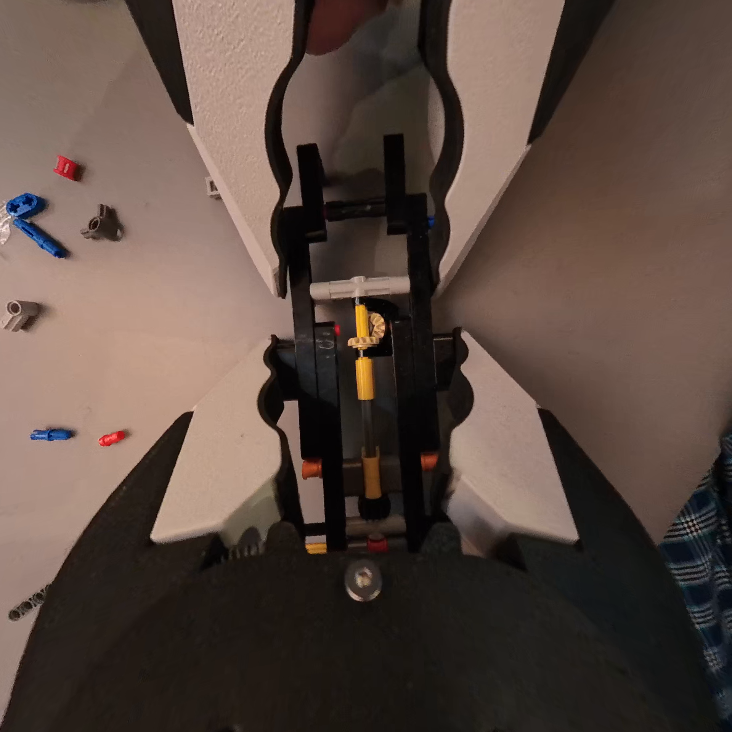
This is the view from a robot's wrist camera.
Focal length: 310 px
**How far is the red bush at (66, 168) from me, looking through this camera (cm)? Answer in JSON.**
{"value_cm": 14.2}

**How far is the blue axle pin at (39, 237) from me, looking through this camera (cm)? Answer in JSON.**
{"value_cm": 14.4}

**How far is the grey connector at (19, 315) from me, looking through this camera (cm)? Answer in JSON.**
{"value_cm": 14.5}

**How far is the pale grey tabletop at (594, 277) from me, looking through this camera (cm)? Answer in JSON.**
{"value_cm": 14.7}

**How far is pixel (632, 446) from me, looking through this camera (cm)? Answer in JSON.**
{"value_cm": 15.3}

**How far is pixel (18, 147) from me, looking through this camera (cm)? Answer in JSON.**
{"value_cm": 14.6}

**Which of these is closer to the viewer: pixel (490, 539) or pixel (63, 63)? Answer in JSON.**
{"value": "pixel (490, 539)"}

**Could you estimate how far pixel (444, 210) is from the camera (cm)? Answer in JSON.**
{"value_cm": 9.9}

